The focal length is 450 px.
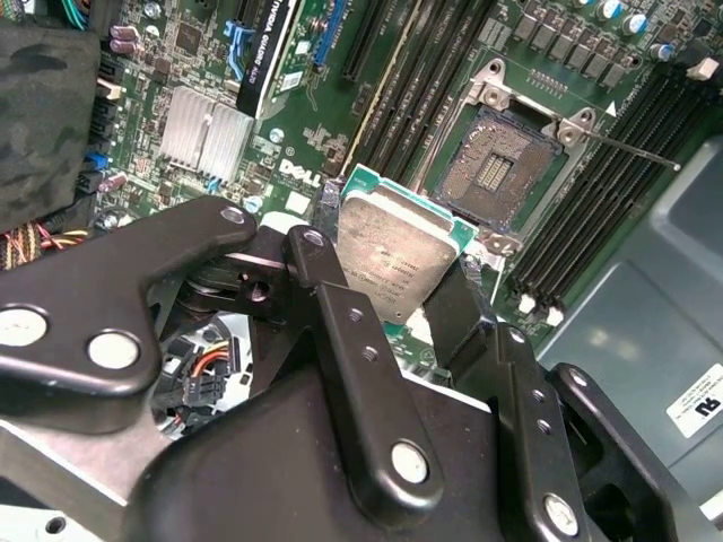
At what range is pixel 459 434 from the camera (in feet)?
0.27

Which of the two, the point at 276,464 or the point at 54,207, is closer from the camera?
the point at 276,464

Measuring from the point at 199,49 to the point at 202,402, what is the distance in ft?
0.62

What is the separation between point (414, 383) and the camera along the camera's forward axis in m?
0.09

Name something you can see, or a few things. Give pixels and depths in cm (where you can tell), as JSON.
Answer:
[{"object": "thin locking lever", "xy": [632, 147]}, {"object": "cpu", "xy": [397, 255], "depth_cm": 15.1}]

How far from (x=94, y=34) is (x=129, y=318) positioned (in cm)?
21.4

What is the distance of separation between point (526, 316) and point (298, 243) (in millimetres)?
227

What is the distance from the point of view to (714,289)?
196mm

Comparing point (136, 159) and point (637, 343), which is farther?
point (136, 159)

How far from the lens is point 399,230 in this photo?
5.82 inches

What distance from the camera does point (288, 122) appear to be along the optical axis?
0.833 feet

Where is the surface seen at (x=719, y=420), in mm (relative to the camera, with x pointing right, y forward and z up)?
(139, 172, -59)

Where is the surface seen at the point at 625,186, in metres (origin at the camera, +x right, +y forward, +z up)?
(0.148, 0.247, 0.045)

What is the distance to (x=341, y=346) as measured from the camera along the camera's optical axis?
0.08m

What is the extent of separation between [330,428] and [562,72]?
231mm

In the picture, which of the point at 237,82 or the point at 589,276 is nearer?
the point at 237,82

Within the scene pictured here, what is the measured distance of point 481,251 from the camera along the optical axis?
0.27 meters

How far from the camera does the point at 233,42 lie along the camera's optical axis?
224mm
